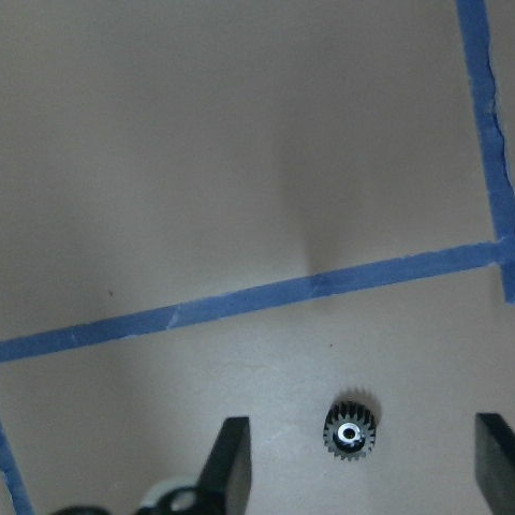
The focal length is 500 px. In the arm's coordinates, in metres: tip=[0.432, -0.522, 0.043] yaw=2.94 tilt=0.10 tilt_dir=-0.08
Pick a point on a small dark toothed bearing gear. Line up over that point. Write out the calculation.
Small dark toothed bearing gear: at (349, 424)
Where the gripper would land: (364, 379)
Offset right in the image ≈ -0.006 m
Offset up in the image ≈ -0.019 m
Image right, in the arm's axes = (cos(yaw), sin(yaw)) = (cos(2.94), sin(2.94)) = (-0.980, 0.200)
Image up, in the arm's axes = (-sin(yaw), cos(yaw)) = (-0.200, -0.980)
Move = offset right × image right + offset up × image up = -0.006 × (-0.980, 0.200) + (-0.019) × (-0.200, -0.980) = (0.010, 0.017) m
New position = tip + move = (0.432, -0.522) + (0.010, 0.017) = (0.442, -0.505) m
Distance to move = √(0.010² + 0.017²) = 0.01972 m
Lined up before moving (within 0.02 m)? 0.01972 < 0.02, so yes
